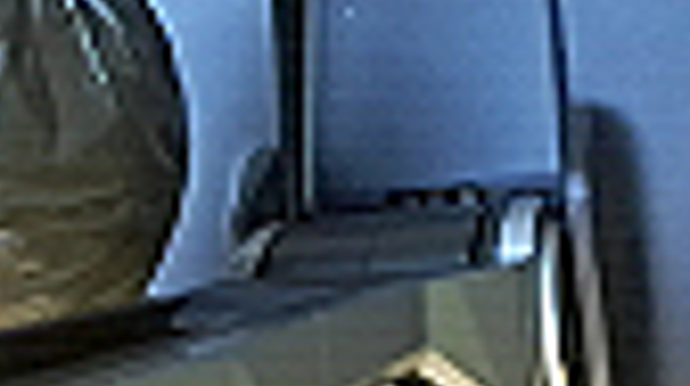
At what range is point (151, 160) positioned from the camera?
1.038ft

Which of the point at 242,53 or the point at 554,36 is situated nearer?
the point at 554,36

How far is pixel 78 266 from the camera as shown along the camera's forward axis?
308 mm

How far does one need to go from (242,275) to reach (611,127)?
234 mm

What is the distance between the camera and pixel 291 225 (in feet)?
1.52

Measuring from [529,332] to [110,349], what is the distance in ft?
0.72

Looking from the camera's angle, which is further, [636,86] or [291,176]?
[291,176]

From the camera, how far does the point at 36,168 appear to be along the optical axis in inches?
11.15

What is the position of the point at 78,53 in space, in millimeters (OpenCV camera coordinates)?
(-102, -54, 297)

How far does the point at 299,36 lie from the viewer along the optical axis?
0.53 metres

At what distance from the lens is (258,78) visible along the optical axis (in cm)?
53.0

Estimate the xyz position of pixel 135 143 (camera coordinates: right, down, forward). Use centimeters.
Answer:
(-8.3, -2.0, 31.0)

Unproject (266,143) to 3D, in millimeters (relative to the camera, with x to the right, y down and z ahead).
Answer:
(-54, -35, 531)

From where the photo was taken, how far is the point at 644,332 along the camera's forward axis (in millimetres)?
389

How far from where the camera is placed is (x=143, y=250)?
0.33 m

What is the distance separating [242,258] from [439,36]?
0.19m

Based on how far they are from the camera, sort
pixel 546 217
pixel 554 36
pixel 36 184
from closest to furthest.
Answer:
pixel 36 184, pixel 546 217, pixel 554 36

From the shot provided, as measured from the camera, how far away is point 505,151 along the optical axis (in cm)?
47.0

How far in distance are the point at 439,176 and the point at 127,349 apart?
0.35 meters

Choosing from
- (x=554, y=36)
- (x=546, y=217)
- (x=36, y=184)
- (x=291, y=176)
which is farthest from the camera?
(x=291, y=176)

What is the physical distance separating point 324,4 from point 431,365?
31.9 centimetres

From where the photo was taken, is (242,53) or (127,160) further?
(242,53)

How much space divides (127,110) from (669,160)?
27.6 centimetres
